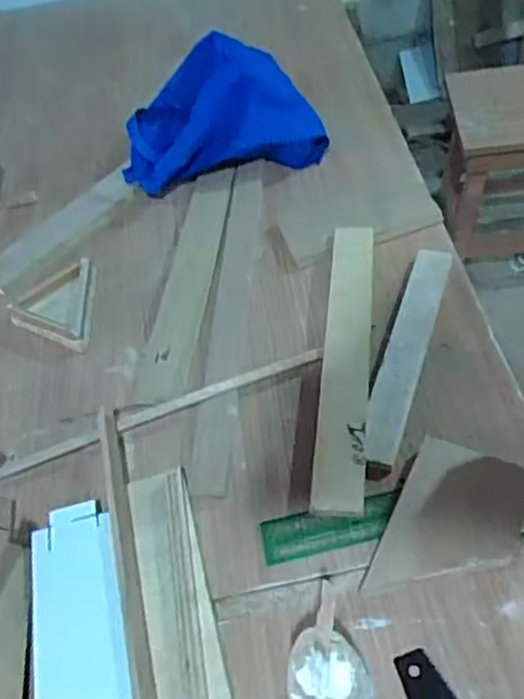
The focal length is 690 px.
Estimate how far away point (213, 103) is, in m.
0.95
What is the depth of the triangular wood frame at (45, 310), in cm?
86.3
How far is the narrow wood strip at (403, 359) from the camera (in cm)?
79.1
